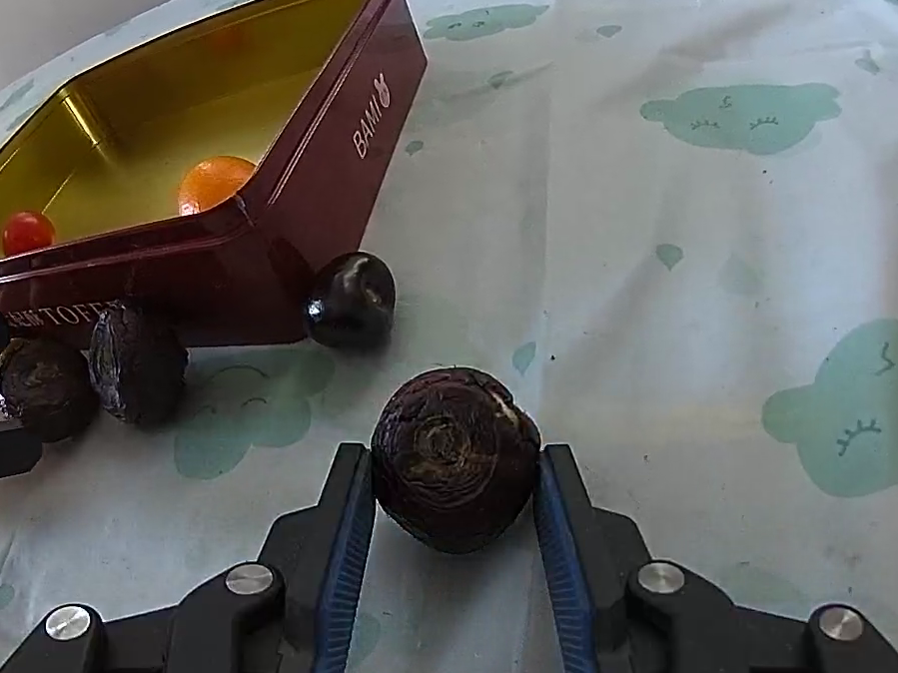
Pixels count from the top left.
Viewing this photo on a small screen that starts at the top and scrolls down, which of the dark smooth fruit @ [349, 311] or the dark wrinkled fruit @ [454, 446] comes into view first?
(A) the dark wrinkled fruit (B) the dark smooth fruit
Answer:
B
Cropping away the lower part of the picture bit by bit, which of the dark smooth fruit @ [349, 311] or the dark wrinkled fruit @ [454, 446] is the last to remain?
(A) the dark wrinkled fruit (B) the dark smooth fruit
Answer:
B
